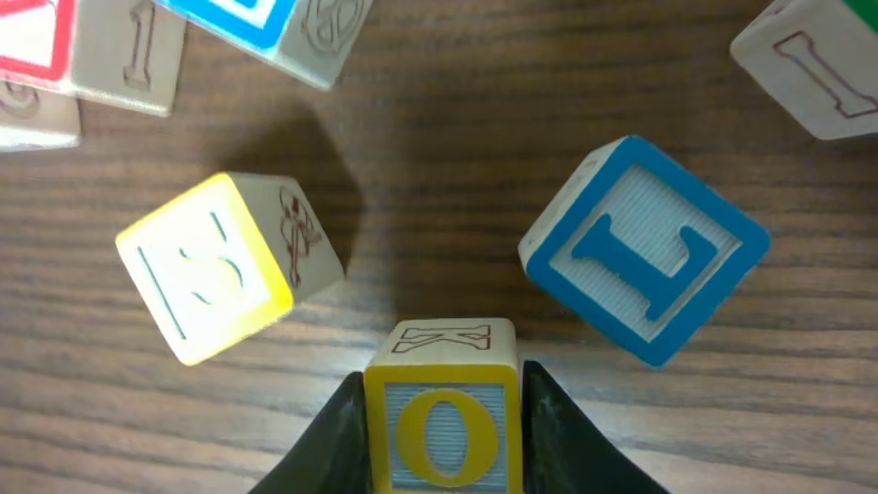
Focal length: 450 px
Prompt: Measured side to side, is the yellow cube @ 229,255 larger than 2in?
1) No
2) Yes
Response: 1

Prompt: Between the yellow cube @ 229,255 and the blue cube @ 641,247, how far is it?
1) 24in
2) 12in
3) 3in
4) 6in
Response: 3

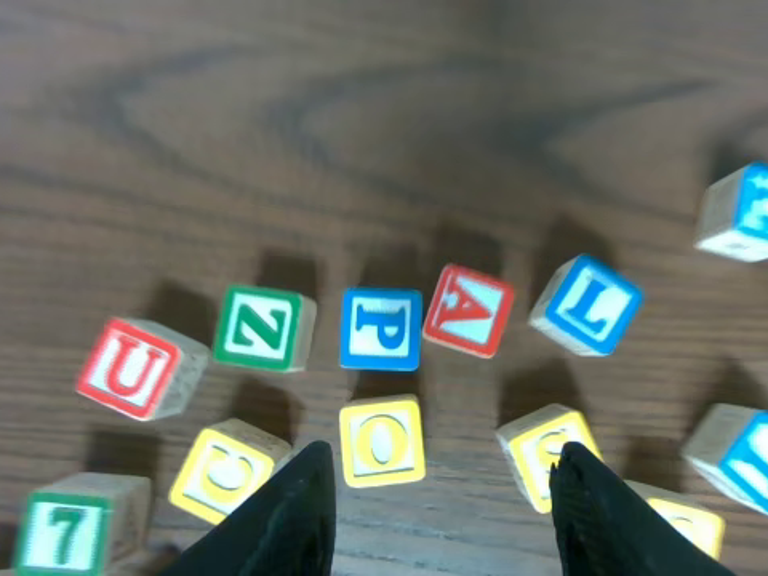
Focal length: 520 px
Prompt: Measured side to side, is the blue cube @ 381,312 larger than 0.58in?
1) No
2) Yes
Response: 2

